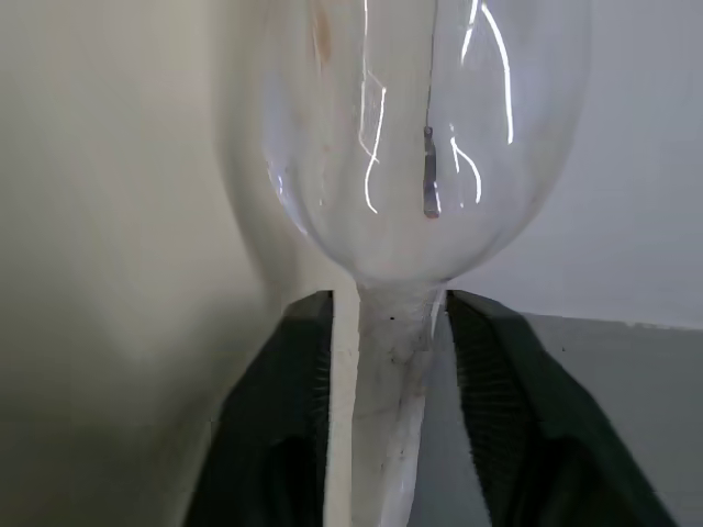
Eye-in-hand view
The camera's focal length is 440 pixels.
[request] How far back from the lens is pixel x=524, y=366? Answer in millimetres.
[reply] 69 millimetres
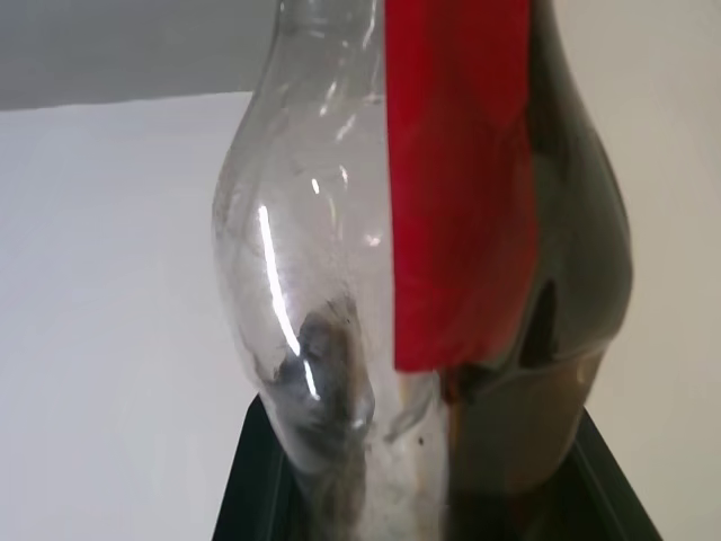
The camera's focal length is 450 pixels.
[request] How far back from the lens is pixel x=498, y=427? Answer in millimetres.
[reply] 63 millimetres
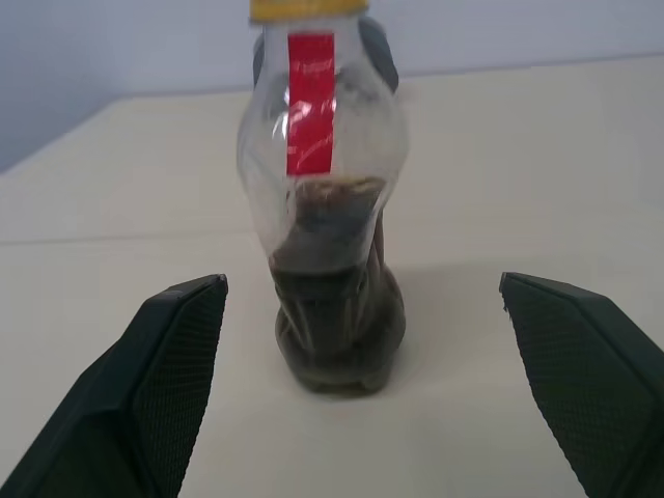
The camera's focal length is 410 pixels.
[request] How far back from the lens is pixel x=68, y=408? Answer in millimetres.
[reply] 57 millimetres
